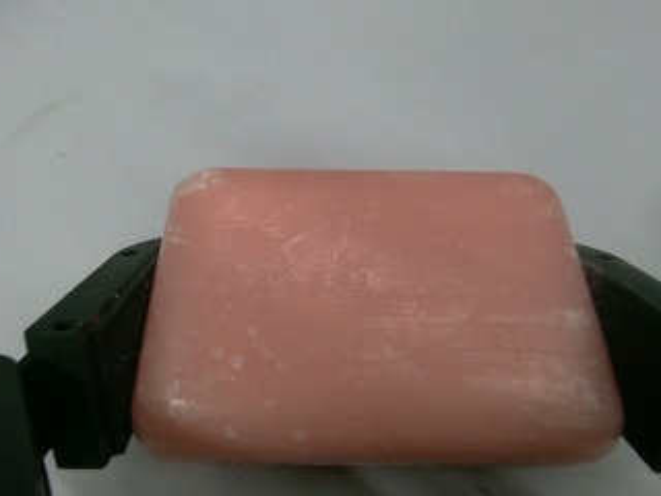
### Tell me the width of the pink soap bar in the real world. Report lengths in mm. Leave out the unit.
47

### Actual length of the pink soap bar, please. Report lengths in mm. Leave out the unit.
70

